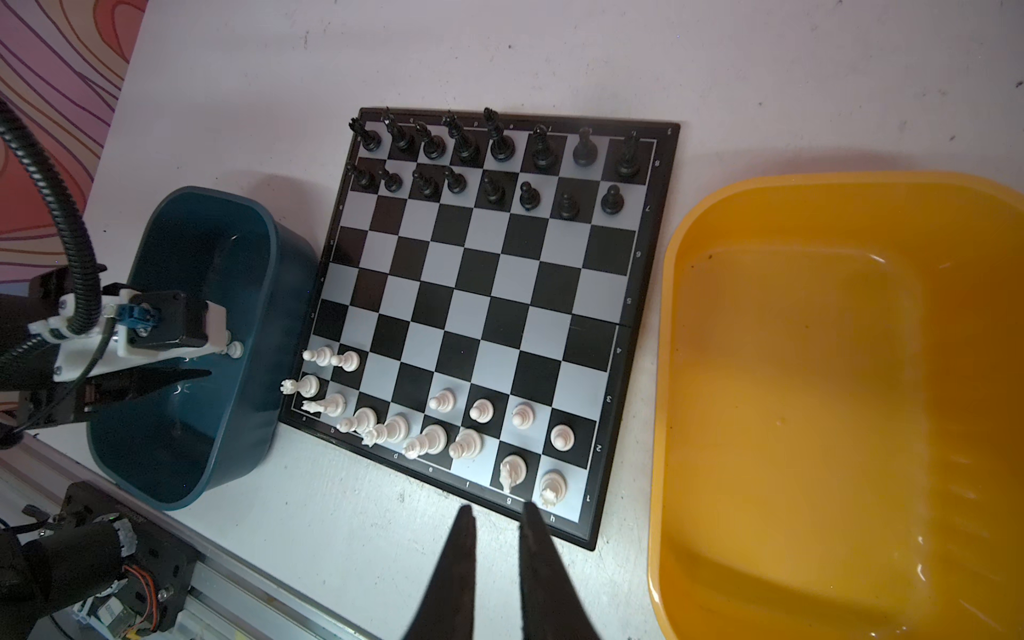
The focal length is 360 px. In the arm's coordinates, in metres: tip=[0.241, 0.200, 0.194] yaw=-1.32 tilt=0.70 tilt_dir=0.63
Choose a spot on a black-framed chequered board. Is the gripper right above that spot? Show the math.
Black-framed chequered board: at (478, 298)
Going straight down, the gripper lands at: (557, 441)
Offset right in the image ≈ -0.060 m
Offset up in the image ≈ 0.097 m
Image right, in the arm's axes = (cos(yaw), sin(yaw)) = (cos(-1.32), sin(-1.32)) = (0.248, -0.969)
Image up, in the arm's axes = (-sin(yaw), cos(yaw)) = (0.969, 0.248)
Move = offset right × image right + offset up × image up = -0.060 × (0.248, -0.969) + 0.097 × (0.969, 0.248) = (0.079, 0.082) m
New position = tip + move = (0.241, 0.200) + (0.079, 0.082) = (0.320, 0.282) m
Length of the move = √(0.079² + 0.082²) = 0.114 m
Lined up (within 0.02 m)? 0.114 ≥ 0.02, so no
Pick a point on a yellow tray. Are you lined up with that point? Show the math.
Yellow tray: at (837, 494)
Going straight down, the gripper lands at: (557, 441)
Offset right in the image ≈ 0.162 m
Offset up in the image ≈ -0.027 m
Image right, in the arm's axes = (cos(yaw), sin(yaw)) = (cos(-1.32), sin(-1.32)) = (0.248, -0.969)
Image up, in the arm's axes = (-sin(yaw), cos(yaw)) = (0.969, 0.248)
Move = offset right × image right + offset up × image up = 0.162 × (0.248, -0.969) + (-0.027) × (0.969, 0.248) = (0.014, -0.164) m
New position = tip + move = (0.241, 0.200) + (0.014, -0.164) = (0.255, 0.036) m
Length of the move = √(0.014² + (-0.164)²) = 0.165 m
Lined up (within 0.02 m)? 0.165 ≥ 0.02, so no
